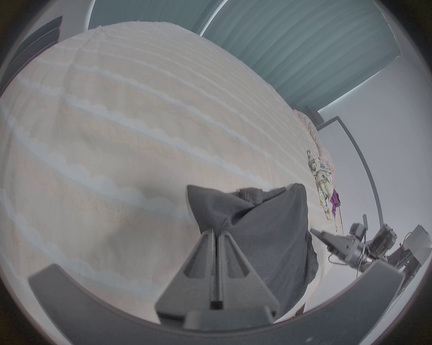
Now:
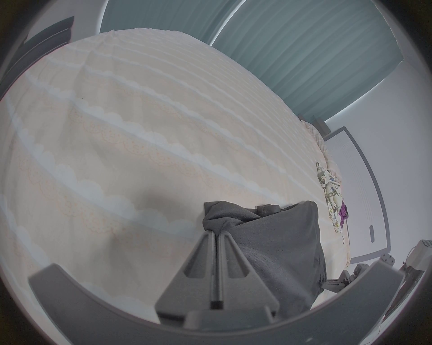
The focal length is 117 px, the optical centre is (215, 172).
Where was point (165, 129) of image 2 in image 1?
[146, 116]
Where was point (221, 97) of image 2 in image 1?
[206, 85]
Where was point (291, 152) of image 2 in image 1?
[278, 139]
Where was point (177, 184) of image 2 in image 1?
[156, 165]
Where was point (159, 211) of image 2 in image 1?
[139, 189]
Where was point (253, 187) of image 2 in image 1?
[234, 169]
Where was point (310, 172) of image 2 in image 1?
[300, 159]
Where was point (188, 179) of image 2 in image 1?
[166, 160]
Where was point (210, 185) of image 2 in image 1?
[189, 166]
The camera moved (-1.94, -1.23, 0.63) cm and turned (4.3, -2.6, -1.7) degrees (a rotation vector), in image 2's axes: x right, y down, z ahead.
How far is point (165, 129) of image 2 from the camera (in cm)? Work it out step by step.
In image 1: (146, 116)
Lens distortion: too large to triangulate
Depth ≈ 12.6 cm
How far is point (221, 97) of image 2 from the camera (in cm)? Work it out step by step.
In image 1: (206, 85)
Lens distortion: too large to triangulate
Depth ≈ 23.8 cm
